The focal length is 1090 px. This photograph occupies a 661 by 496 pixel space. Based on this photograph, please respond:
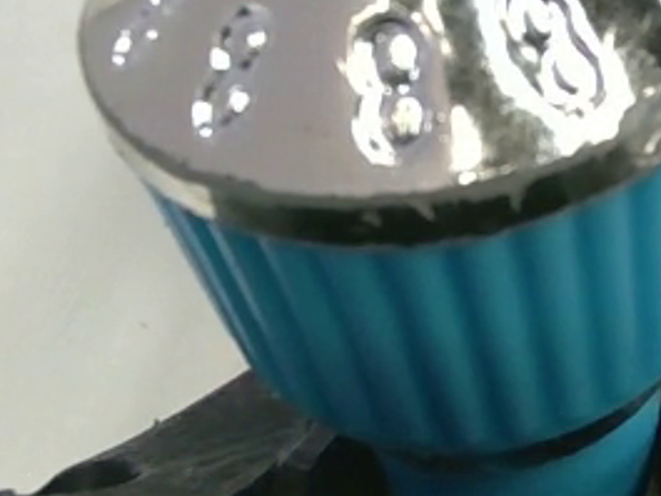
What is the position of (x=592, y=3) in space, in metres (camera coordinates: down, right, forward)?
(-0.015, 0.016, 0.063)

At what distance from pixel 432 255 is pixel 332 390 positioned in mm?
18

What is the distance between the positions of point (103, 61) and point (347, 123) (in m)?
0.019

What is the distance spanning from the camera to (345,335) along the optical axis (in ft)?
0.239

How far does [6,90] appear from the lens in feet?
1.973

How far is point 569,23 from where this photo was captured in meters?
0.063

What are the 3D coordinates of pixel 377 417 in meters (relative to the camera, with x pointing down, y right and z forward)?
(0.012, 0.004, 0.081)

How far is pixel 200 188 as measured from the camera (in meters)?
0.067

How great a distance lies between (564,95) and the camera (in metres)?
0.062

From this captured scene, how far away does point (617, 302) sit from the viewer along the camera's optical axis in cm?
7.1

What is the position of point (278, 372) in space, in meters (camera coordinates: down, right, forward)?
(0.009, -0.003, 0.082)

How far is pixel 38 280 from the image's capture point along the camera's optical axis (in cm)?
56.3

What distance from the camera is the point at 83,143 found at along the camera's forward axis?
60.7 centimetres

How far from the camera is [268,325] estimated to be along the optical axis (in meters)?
0.076

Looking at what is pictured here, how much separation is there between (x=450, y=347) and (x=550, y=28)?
2.2 cm
